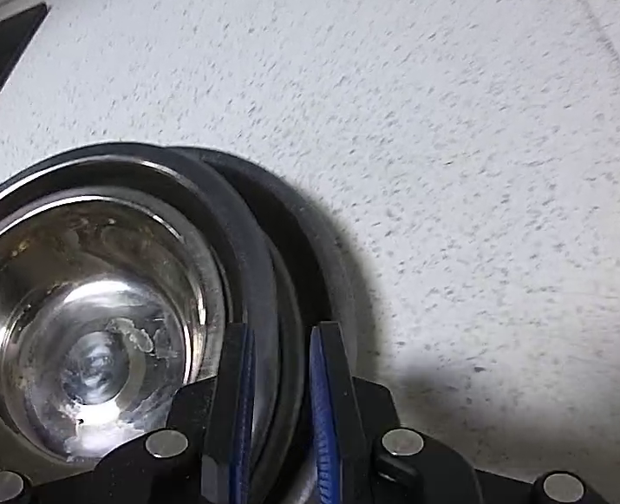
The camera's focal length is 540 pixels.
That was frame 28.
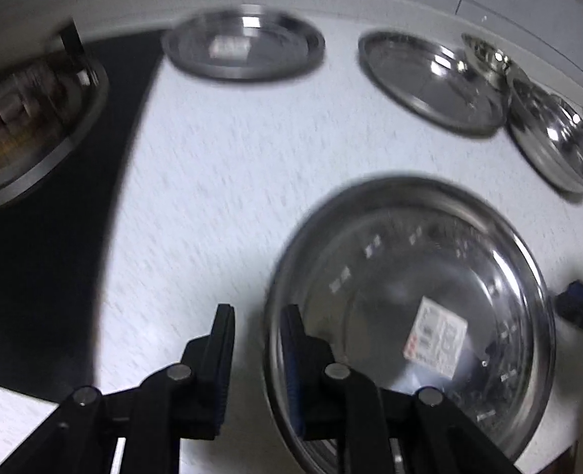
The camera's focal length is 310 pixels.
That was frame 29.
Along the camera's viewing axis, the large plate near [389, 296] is 6.0 in out.
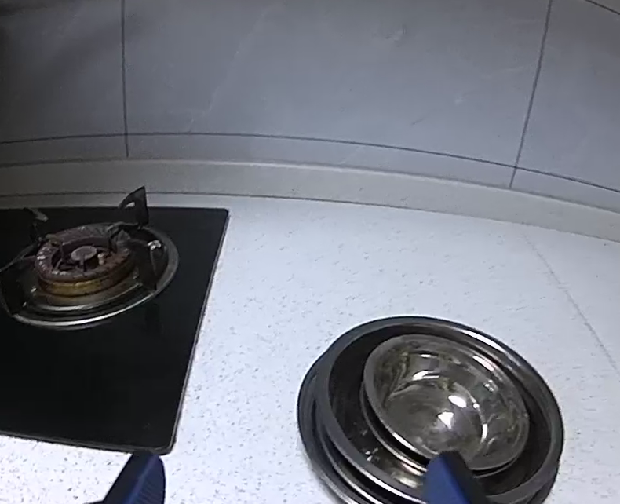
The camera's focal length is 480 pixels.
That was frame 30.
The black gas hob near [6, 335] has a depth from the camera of 15.4 in.
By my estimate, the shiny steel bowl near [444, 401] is 14.0 in from the camera.
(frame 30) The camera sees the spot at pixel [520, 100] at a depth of 25.5 in.
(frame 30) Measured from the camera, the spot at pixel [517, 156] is 27.2 in away.
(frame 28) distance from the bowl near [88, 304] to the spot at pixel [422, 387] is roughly 5.1 in
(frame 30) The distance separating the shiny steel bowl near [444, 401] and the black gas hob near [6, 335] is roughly 15.7 in.
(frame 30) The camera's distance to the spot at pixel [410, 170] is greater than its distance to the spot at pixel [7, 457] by 16.6 in.
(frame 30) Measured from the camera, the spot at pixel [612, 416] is 14.7 in away.
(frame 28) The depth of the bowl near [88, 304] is 7.8 in.
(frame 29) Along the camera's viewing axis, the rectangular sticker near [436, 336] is 5.8 in out.
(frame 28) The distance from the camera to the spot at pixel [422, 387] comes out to 7.0 in.
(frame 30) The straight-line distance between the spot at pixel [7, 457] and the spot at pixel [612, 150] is 34.9 in.
